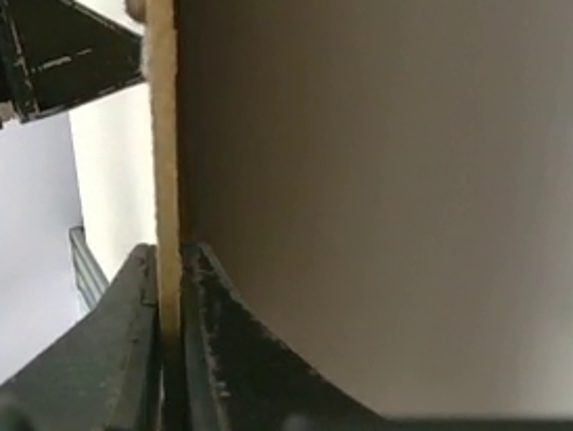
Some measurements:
The depth of the point at (x=189, y=304) is 10.9cm.
In camera coordinates, the point at (x=32, y=7) has a depth of 37.0cm.
Looking through the camera, the point at (x=249, y=367) is about 8.8cm away.
From where the picture was taken, the point at (x=47, y=143) is about 88.7cm away.
Along the camera's viewing axis, the point at (x=97, y=105) is 65.0cm out.
The z-distance from the camera to the point at (x=111, y=145) is 63.4cm.
The point at (x=116, y=149) is at a depth of 63.0cm.
